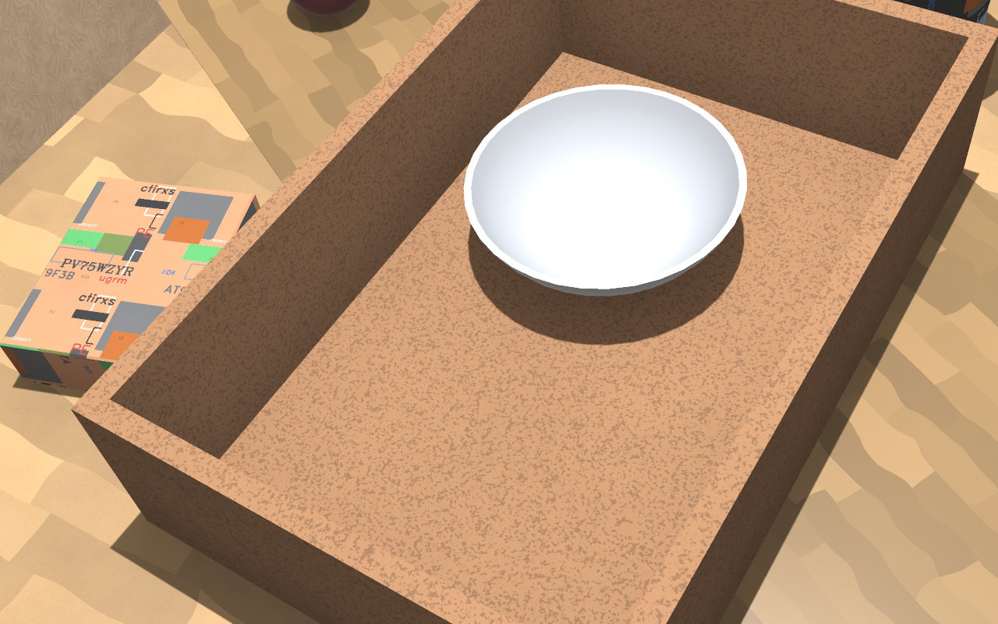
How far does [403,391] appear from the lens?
0.474 meters

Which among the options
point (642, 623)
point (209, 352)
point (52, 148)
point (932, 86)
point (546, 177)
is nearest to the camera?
point (642, 623)

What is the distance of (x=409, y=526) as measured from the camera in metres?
0.437

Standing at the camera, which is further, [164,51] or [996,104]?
[164,51]

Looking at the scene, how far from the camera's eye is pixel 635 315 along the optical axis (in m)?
0.485

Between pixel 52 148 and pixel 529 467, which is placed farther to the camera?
pixel 52 148

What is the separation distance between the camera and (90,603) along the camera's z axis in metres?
0.436

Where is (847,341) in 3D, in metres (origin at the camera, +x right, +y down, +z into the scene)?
(0.119, 0.010, 0.418)

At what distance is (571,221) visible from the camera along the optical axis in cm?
51.4

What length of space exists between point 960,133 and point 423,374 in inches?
8.94

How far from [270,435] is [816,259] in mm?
227

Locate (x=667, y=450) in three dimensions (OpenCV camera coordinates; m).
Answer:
(0.061, 0.050, 0.446)

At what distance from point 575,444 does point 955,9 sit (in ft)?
0.783

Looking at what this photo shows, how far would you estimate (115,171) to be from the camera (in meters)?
0.575

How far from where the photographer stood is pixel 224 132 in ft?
1.914

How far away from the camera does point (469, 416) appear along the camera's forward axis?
0.464 m

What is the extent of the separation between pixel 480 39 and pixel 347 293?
0.121m

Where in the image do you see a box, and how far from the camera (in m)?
(118, 275), 0.497 m
